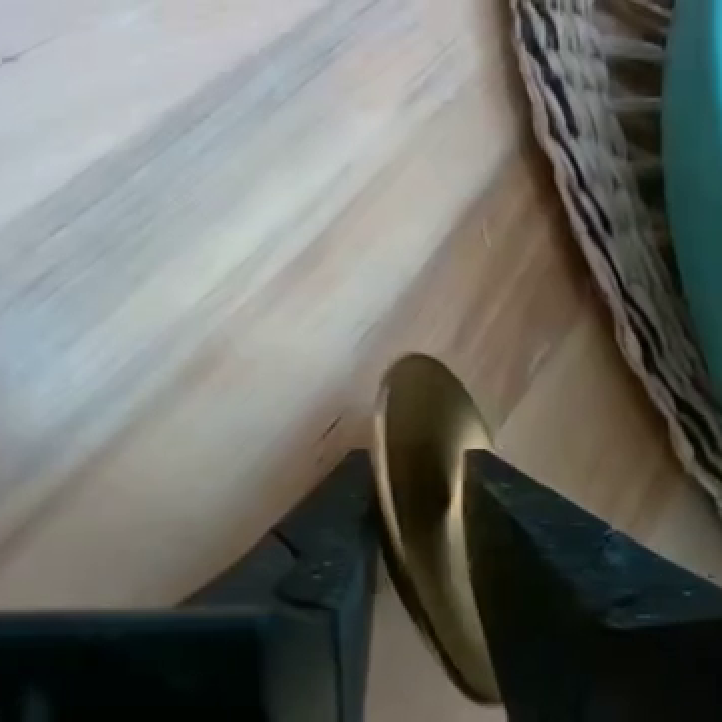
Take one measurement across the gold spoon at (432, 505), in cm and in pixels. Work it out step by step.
Actual size ≈ 4.7 cm
Opposite edges: (426, 355), (438, 649)
Apparent size = √((438 - 426)² + (649 - 355)²) = 294 px
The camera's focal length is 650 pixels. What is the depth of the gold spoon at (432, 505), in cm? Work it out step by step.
Depth = focal length · actual size / apparent size = 650 · 4.7 / 294 = 10.4 cm
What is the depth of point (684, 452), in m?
0.139
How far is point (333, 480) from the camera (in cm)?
9.1
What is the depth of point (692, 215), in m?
0.115
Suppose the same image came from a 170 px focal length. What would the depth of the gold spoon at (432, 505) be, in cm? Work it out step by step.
Depth = focal length · actual size / apparent size = 170 · 4.7 / 294 = 2.7 cm
